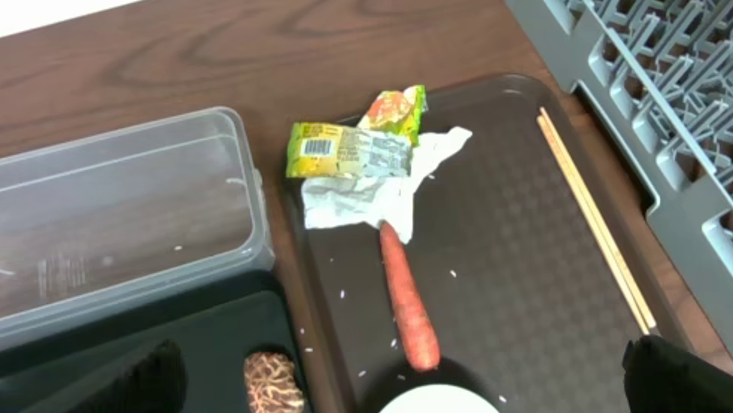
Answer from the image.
Query: Is point column 672, row 401 more distant from the camera than 10 cm?
Result: no
Query: For point column 0, row 128 and point column 671, row 134, whose distance to the camera is larger?
Result: point column 0, row 128
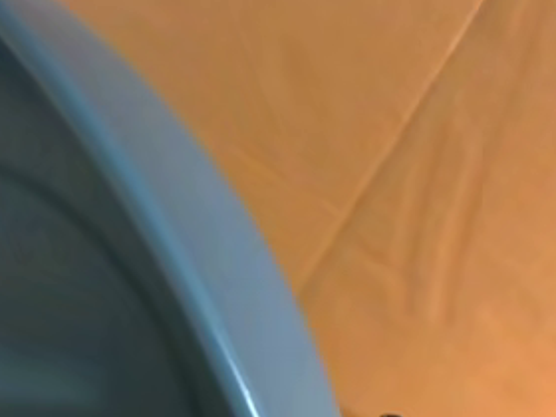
Query: Is point column 453, row 360 more distant from the camera than 70 cm?
Result: no
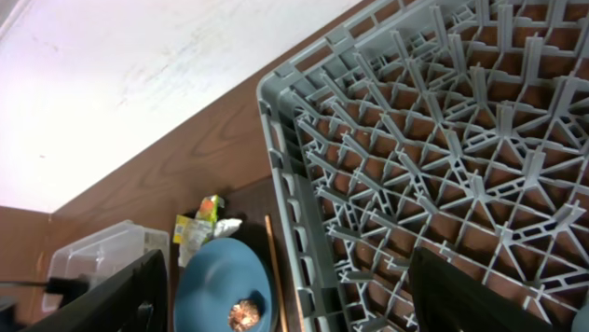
Query: Is point column 401, row 79 more distant from the camera than 78 cm?
Result: no
